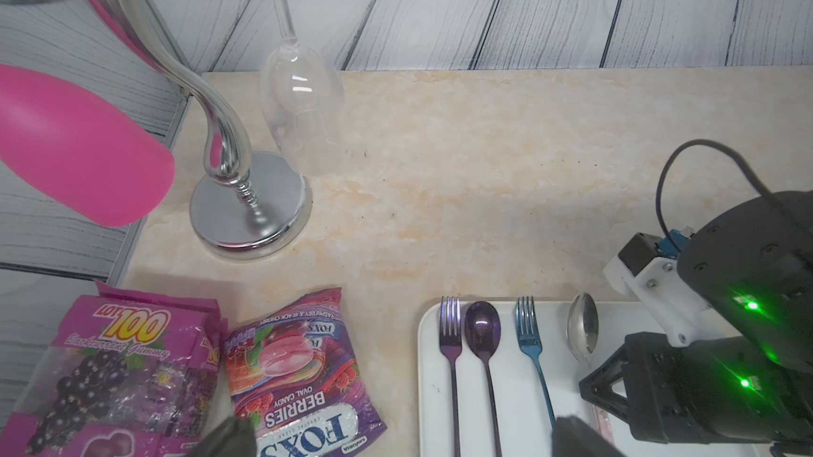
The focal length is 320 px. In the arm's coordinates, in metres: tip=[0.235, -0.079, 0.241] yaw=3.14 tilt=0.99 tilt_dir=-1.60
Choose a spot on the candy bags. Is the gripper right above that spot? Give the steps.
Candy bags: at (305, 388)
Going straight down, the gripper lands at: (382, 434)
Gap right in the image ≈ -0.070 m
Gap up in the image ≈ 0.034 m
Image right, in the arm's axes = (cos(yaw), sin(yaw)) = (cos(3.14), sin(3.14)) = (-1.000, 0.002)
Image up, in the arm's axes = (-sin(yaw), cos(yaw)) = (-0.002, -1.000)
Move = gap right × image right + gap up × image up = -0.070 × (-1.000, 0.002) + 0.034 × (-0.002, -1.000) = (0.070, -0.034) m
Target = tip + move = (0.235, -0.079) + (0.070, -0.034) = (0.305, -0.113) m
Length of the move = √(0.070² + (-0.034)²) = 0.078 m
Lined up (within 0.02 m)? 0.078 ≥ 0.02, so no
